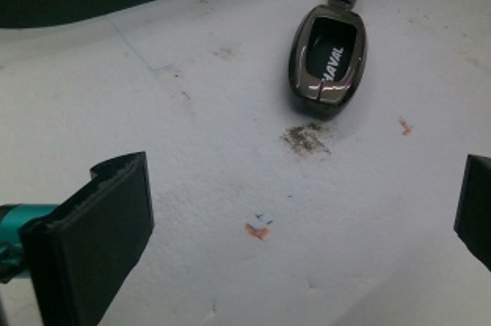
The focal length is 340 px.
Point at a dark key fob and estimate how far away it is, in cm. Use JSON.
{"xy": [328, 52], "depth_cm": 19.3}
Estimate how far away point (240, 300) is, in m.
0.119
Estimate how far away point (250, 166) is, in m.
0.153
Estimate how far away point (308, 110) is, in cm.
17.9
